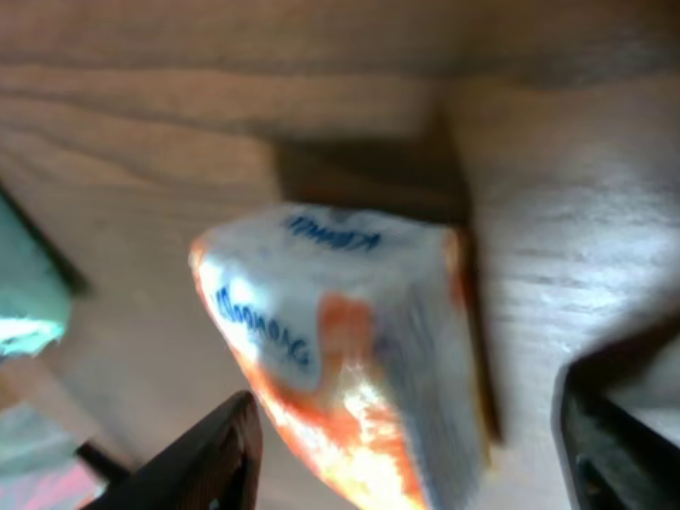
- In gripper terms, how much left/right and up/down until the tool tip points at the packet @ (330, 285)?
- Left 0.4 inches, then up 1.4 inches.
- Camera-to-packet @ (330, 285) range?
- 2.9 inches.
